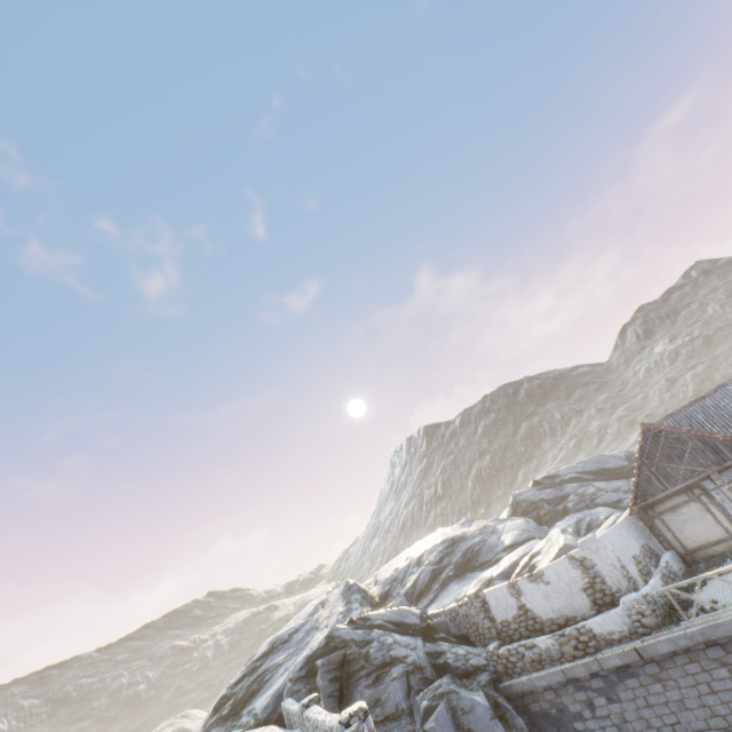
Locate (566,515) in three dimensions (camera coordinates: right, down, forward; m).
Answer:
(17.91, 13.32, 32.66)

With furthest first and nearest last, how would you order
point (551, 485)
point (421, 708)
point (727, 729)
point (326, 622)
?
point (551, 485) > point (326, 622) > point (421, 708) > point (727, 729)

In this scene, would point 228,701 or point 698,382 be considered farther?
point 698,382

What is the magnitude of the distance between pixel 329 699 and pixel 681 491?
1820 centimetres

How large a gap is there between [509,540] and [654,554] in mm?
12526

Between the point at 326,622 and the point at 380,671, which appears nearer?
the point at 380,671

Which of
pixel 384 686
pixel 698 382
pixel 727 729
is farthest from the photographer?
pixel 698 382

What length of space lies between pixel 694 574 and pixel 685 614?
4328 mm

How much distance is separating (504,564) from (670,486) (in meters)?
11.2

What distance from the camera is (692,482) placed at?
53.5 ft

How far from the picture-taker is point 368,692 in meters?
15.5

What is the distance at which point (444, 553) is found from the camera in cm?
2883

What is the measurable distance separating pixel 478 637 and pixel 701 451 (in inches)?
526

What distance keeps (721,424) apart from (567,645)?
597 inches

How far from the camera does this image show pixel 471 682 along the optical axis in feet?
50.3

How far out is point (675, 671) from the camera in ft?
38.9

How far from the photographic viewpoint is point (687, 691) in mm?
11570

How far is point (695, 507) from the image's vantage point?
1636 centimetres

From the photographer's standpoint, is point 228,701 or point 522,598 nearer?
point 522,598

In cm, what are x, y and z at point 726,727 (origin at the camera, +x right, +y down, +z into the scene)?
(1068, 1072, 1084)

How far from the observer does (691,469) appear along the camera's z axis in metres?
16.4

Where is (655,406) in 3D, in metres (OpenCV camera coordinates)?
(58.77, 8.23, 74.19)

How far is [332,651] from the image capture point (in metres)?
17.5
